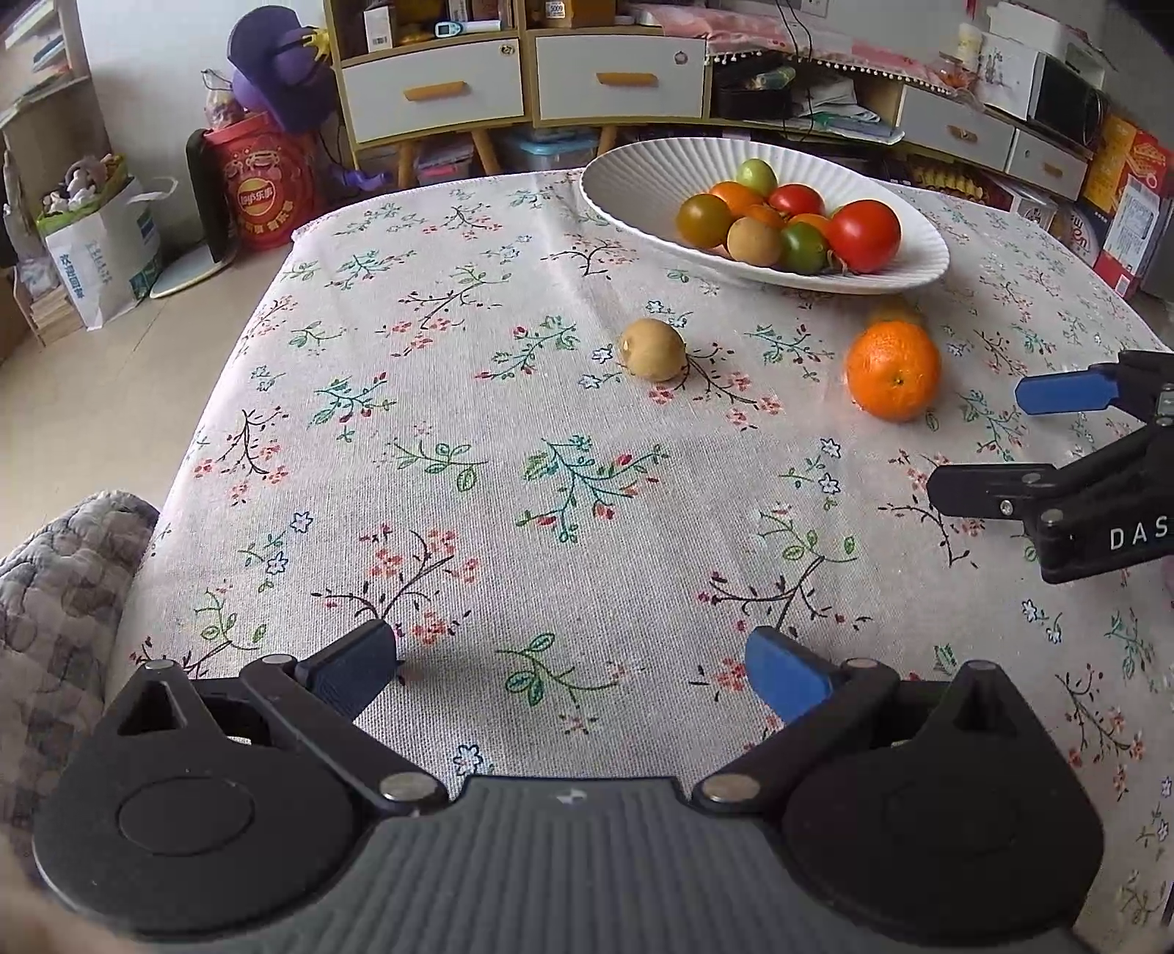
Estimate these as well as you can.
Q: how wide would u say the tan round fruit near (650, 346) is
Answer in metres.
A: 0.026 m
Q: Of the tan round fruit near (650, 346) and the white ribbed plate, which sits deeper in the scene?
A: the white ribbed plate
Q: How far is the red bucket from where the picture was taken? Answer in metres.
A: 0.913 m
